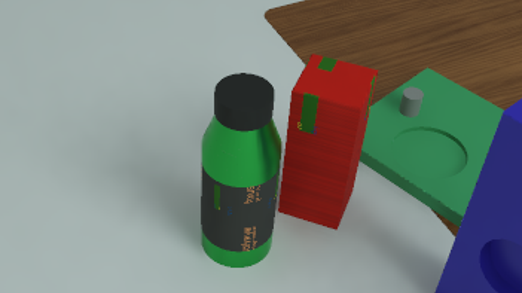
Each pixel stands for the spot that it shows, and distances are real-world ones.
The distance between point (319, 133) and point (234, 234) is 2.9 inches.
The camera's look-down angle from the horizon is 43 deg.
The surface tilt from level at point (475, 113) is 0 deg.
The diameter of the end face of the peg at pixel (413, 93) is 0.5 inches.
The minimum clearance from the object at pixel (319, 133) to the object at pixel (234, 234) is 0.5 inches.
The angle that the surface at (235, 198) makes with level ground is 90 deg.
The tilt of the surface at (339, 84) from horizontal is 0 deg.
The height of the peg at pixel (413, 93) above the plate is 0.6 inches.
